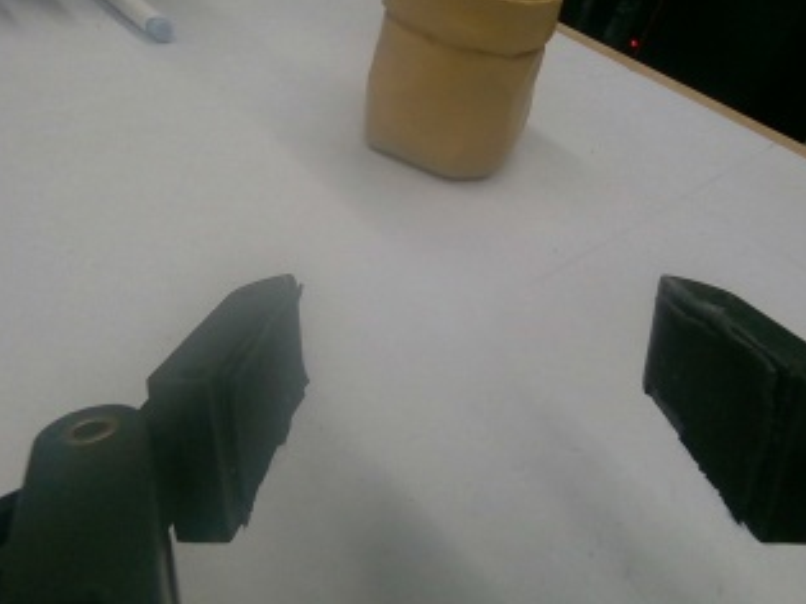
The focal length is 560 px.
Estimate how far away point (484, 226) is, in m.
0.227
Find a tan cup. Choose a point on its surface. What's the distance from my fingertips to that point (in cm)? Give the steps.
Where the fingertips would meet: pixel (475, 328), depth ≈ 11.2 cm
Tan cup: pixel (464, 37), depth ≈ 20.2 cm
Forward = object depth − fingertip depth = 20.2 − 11.2 = 9.0 cm
Right of the fingertips ≈ 0.3 cm
Down from the fingertips ≈ -10.1 cm
Distance = √(forward² + right² + down²) = √(9.0² + 0.3² + (-10.1)²) = 13.5 cm
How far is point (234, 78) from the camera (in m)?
0.275
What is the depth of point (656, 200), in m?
0.278
